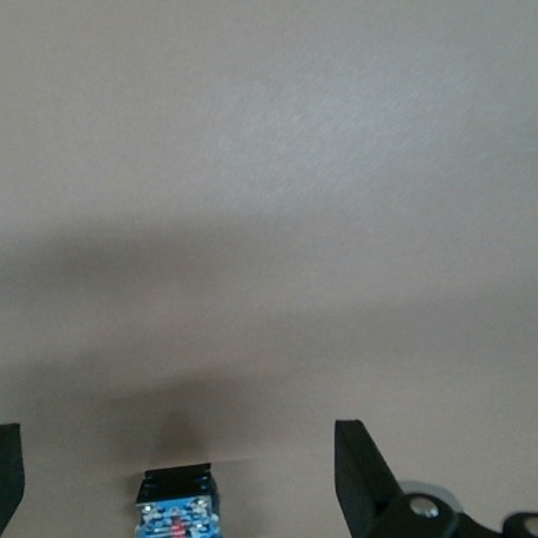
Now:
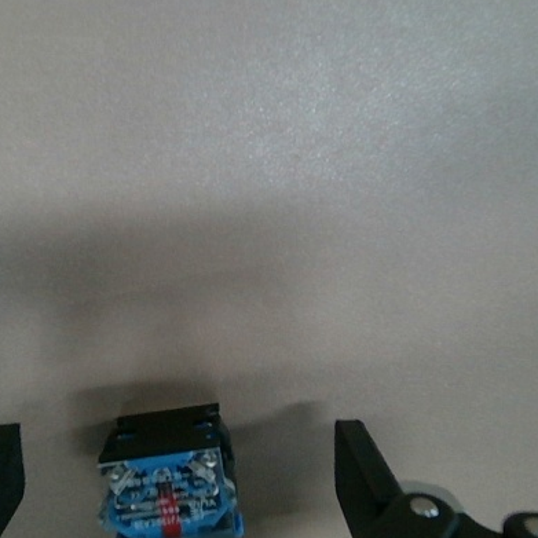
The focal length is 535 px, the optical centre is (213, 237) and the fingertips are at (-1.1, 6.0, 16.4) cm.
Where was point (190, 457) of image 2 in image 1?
[191, 501]
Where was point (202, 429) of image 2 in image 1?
[199, 482]
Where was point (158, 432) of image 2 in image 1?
[173, 482]
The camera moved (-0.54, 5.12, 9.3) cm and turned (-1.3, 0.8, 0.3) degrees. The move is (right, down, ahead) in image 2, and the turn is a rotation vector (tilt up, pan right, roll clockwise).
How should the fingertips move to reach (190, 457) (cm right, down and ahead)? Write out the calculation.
Same point in image 1: (191, 501)
Lens distortion: small, but the point shifts too little to triangulate reliably
Estimated depth: about 13.9 cm
Right of the camera = (x - centre x) * depth / focal length = (190 - 213) * 13.9 / 535 = -0.6 cm
Down from the camera = (y - centre y) * depth / focal length = (457 - 237) * 13.9 / 535 = 5.7 cm
From the fingertips = (right, down, depth) - fingertips = (-0.6, 5.7, 13.9) - (-1.1, 6.0, 16.4) = (0.5, -0.3, -2.5) cm
Between the fingers? yes
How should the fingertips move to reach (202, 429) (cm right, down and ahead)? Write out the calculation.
Same point in image 1: (199, 482)
Lens distortion: small
Corrected for the turn = (199, 482) rotated by (1.3, -0.8, -0.3) degrees = (193, 468)
Disparity in y = 468 - 429 = 39 px
Pixels from centre = 468 - 237 = 231 px
Depth = (focal length * move down - pixels from centre * move ahead) / disparity = (535 * 5.12 - 231 * 9.3) / 39 = (2739.2 - 2148.3) / 39 = 590.9 / 39 = 15.2 cm
Right of the camera = (x - centre x) * depth / focal length = (202 - 213) * 15.2 / 535 = -0.3 cm
Down from the camera = (y - centre y) * depth / focal length = (429 - 237) * 15.2 / 535 = 5.5 cm
From the fingertips = (right, down, depth) - fingertips = (-0.3, 5.5, 15.2) - (-1.1, 6.0, 16.4) = (0.8, -0.5, -1.2) cm
Between the fingers? yes
